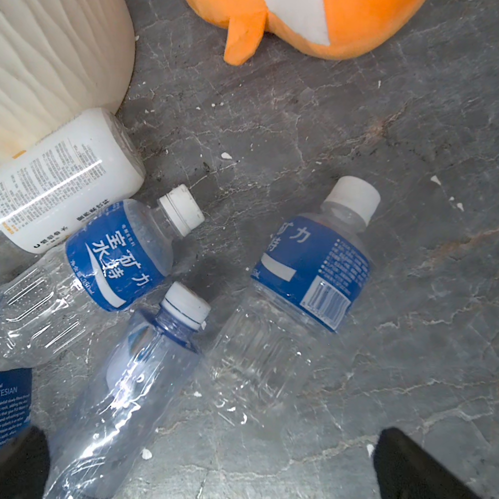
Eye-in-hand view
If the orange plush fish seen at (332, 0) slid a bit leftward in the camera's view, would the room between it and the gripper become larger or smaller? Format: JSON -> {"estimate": "smaller"}
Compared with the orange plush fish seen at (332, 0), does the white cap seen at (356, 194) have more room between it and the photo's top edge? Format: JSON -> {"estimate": "yes"}
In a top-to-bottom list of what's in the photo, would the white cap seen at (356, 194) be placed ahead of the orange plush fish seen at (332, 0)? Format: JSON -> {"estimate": "no"}
